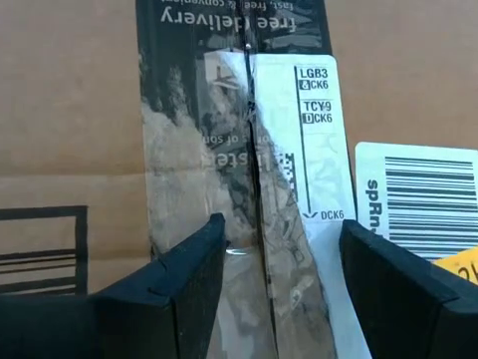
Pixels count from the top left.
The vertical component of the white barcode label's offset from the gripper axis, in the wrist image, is 1.4 centimeters up.
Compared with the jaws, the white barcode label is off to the right.
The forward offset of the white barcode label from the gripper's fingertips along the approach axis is 1.1 centimeters.
